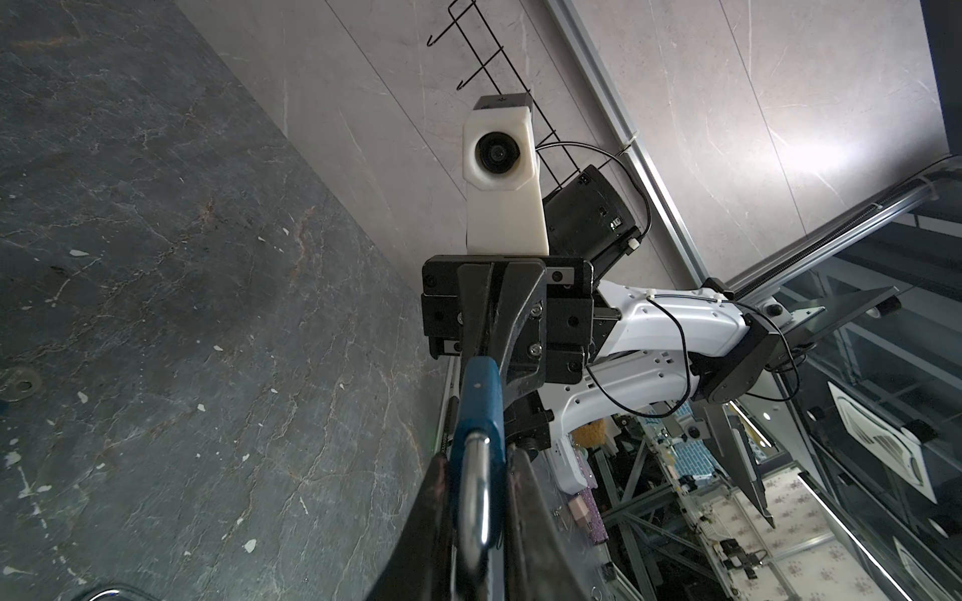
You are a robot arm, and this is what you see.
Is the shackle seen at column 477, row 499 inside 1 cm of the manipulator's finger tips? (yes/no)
no
